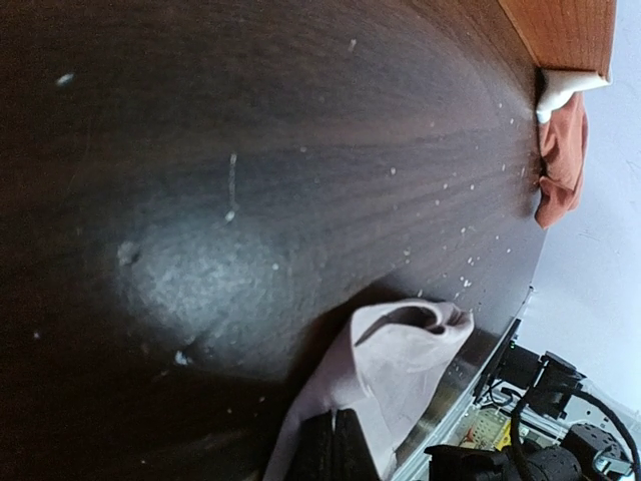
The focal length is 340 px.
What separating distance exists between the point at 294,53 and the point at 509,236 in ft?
0.762

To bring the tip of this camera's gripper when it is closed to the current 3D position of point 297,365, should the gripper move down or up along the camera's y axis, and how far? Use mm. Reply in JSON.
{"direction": "up", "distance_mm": 24}

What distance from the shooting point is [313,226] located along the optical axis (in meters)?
0.068

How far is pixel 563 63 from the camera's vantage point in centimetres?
14.6

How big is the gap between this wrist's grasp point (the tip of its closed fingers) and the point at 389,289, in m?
0.045

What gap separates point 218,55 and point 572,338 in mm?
821

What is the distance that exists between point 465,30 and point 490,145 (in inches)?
2.36

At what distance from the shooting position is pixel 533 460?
0.169 m

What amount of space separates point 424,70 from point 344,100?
0.033 m

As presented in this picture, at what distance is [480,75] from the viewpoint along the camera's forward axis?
10.7 centimetres

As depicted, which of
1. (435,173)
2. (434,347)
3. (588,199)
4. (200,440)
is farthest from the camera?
(588,199)

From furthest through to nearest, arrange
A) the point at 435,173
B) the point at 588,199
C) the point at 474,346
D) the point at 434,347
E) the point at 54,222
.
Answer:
1. the point at 588,199
2. the point at 474,346
3. the point at 434,347
4. the point at 435,173
5. the point at 54,222

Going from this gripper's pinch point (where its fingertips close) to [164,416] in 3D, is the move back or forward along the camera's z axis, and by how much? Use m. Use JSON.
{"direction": "back", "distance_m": 0.040}

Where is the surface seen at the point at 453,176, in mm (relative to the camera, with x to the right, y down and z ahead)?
(44, -26, 113)

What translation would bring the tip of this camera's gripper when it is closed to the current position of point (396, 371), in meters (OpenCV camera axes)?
(0.024, -0.007, 0.026)

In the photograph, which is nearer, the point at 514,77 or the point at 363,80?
the point at 363,80

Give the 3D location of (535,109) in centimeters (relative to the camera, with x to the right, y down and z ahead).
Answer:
(14.5, -9.9, 19.4)

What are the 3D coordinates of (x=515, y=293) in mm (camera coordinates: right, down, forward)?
(239, 55, 388)

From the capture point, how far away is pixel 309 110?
0.057m

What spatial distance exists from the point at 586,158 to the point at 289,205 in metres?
0.688

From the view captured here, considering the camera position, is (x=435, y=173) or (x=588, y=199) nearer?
(x=435, y=173)

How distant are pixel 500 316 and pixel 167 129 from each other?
0.379 meters

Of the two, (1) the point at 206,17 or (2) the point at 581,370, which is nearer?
(1) the point at 206,17

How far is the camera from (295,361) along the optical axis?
3.11 inches

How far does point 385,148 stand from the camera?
0.077 m

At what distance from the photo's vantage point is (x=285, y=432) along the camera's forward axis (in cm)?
8.3

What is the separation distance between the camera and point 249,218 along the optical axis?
0.055 metres
